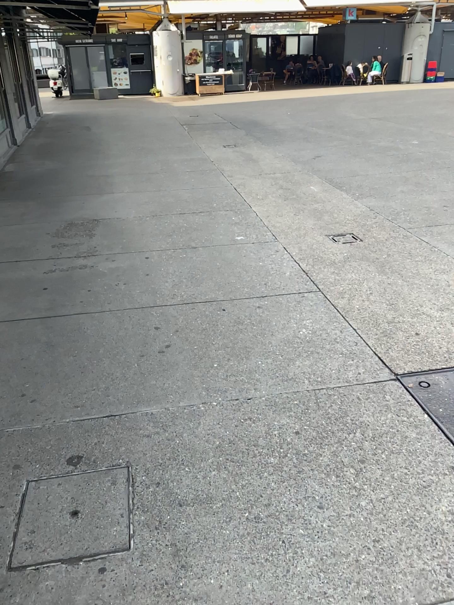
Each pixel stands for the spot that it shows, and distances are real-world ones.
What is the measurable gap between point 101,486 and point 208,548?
515 millimetres

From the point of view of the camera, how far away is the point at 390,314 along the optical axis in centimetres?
331

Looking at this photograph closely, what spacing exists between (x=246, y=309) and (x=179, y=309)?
1.47 feet

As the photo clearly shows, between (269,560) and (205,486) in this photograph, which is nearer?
(269,560)

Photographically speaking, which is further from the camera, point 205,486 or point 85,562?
point 205,486

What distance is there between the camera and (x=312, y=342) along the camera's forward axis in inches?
118

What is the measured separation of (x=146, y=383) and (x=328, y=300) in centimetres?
150

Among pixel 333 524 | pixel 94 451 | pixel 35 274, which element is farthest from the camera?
pixel 35 274

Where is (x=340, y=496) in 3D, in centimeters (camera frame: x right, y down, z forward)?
(44, 77, 193)

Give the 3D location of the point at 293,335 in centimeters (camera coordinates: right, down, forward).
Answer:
(41, 24, 307)

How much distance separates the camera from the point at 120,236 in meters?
4.84

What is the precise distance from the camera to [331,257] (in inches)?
168

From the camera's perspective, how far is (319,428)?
7.52ft

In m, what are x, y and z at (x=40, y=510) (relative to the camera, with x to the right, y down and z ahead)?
(-0.70, 0.81, 1.89)

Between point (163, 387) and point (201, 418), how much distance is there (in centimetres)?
33

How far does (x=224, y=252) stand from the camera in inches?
173

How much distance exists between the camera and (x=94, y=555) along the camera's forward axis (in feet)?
5.63

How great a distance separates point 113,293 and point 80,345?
2.45 ft

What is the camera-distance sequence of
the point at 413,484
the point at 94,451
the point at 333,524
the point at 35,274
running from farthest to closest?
the point at 35,274, the point at 94,451, the point at 413,484, the point at 333,524

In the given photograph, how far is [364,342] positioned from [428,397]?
0.58 meters

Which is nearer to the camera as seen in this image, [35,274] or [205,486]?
[205,486]

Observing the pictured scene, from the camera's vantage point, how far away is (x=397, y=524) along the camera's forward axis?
1805 mm

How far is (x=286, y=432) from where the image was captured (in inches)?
89.4
